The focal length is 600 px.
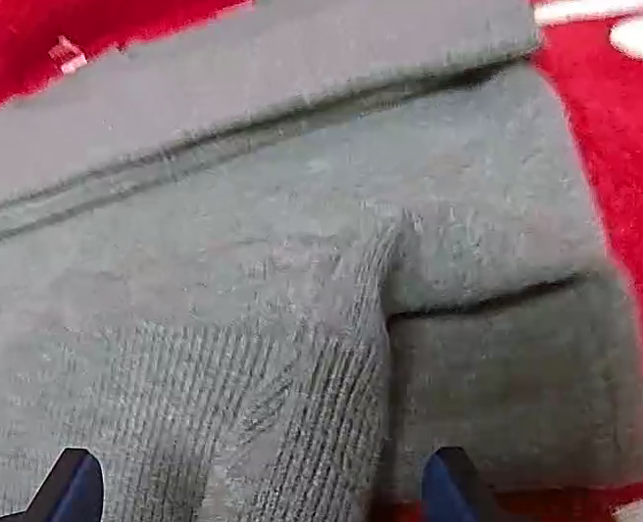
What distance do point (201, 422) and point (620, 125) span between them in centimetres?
17.9

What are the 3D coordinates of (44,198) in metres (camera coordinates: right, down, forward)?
(-0.133, -0.032, 0.269)

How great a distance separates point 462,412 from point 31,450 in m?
0.125

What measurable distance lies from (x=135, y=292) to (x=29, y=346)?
0.143ft

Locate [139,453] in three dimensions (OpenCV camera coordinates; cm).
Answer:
(-4.7, 5.1, 14.8)

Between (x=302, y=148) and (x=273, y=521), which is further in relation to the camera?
(x=302, y=148)

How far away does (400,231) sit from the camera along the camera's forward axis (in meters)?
0.167

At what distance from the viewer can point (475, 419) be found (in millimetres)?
141

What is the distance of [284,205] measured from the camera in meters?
0.217

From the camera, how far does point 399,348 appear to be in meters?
0.158

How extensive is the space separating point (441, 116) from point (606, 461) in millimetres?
145

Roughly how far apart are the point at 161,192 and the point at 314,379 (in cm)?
14.6

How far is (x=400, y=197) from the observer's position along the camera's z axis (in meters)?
0.200

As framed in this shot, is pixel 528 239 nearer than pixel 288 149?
Yes

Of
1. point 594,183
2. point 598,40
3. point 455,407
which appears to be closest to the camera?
point 455,407

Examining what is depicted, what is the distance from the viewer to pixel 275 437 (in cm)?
13.2

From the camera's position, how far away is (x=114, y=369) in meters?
0.164

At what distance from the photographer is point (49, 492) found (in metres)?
0.092

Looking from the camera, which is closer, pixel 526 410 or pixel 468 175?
pixel 526 410

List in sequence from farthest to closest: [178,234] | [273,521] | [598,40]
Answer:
[598,40] → [178,234] → [273,521]

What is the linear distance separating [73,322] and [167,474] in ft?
0.216

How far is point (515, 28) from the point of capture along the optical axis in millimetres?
222

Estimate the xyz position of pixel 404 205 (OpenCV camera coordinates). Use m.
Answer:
(0.027, -0.018, 0.196)
